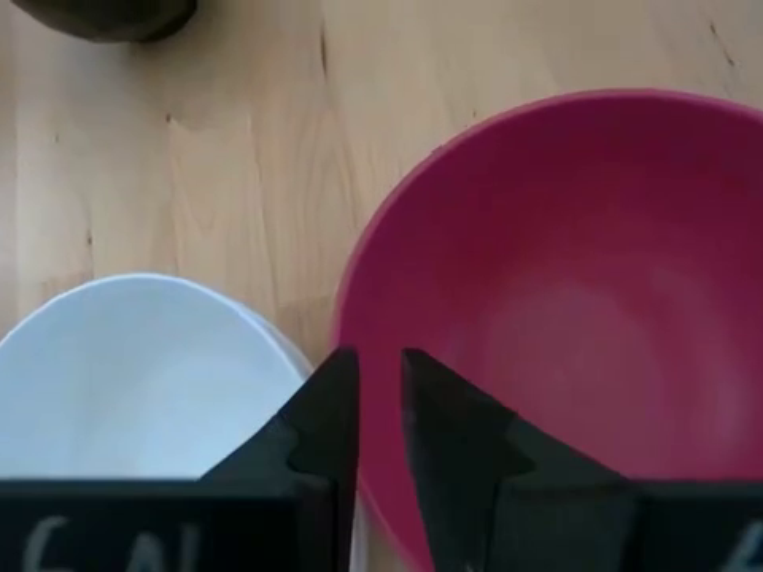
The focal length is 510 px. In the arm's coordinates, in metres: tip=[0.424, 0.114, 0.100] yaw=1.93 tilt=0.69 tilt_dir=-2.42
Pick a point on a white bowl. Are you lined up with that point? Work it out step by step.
White bowl: pixel (118, 382)
Going straight down, the gripper lands at: (437, 400)
Offset right in the picture: about -0.127 m
Offset up in the picture: about 0.008 m
Picture right, in the arm's axes = (cos(yaw), sin(yaw)) = (cos(1.93), sin(1.93)) = (-0.352, 0.936)
Picture up, in the arm's axes = (-sin(yaw), cos(yaw)) = (-0.936, -0.352)
Move = offset right * picture right + offset up * picture up = -0.127 * (-0.352, 0.936) + 0.008 * (-0.936, -0.352) = (0.037, -0.122) m
Target = tip + move = (0.424, 0.114) + (0.037, -0.122) = (0.461, -0.008) m
Length of the move = sqrt(0.037^2 + (-0.122)^2) = 0.127 m
Lined up (within 0.02 m)? 0.127 >= 0.02, so no
